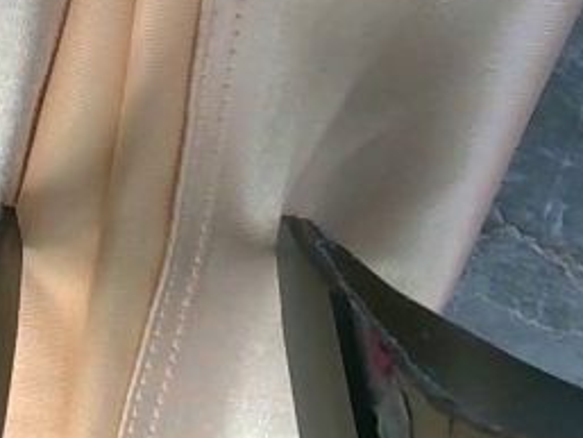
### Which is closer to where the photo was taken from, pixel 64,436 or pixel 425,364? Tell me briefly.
Pixel 425,364 is closer.

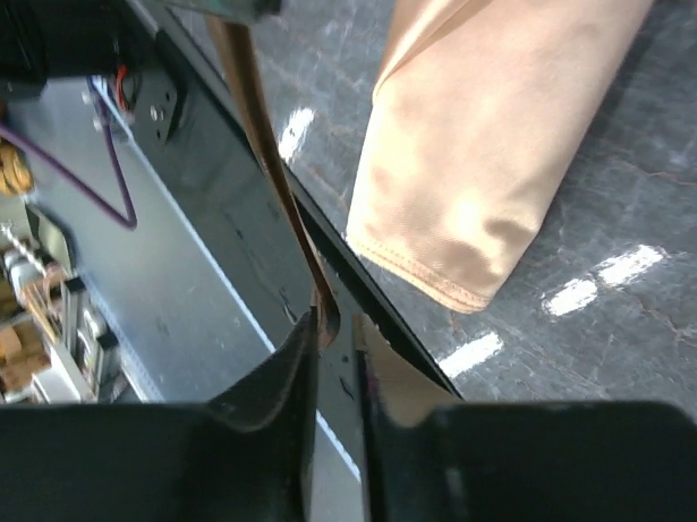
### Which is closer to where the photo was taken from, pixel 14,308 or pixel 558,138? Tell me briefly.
Pixel 558,138 is closer.

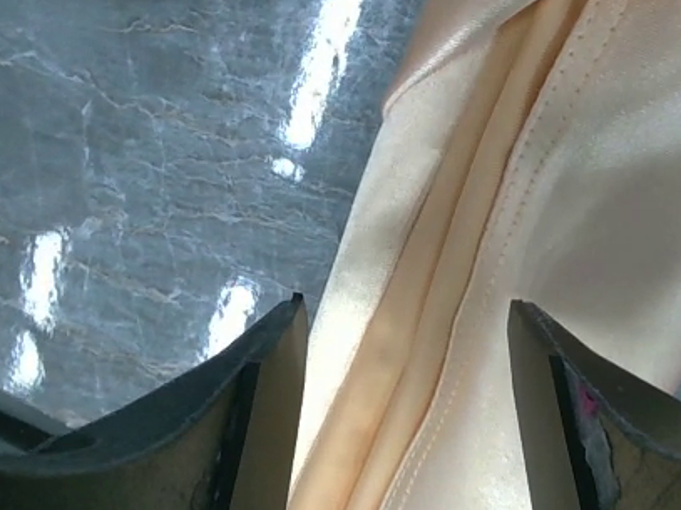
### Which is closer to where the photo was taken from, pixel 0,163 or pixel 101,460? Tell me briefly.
Pixel 101,460 is closer.

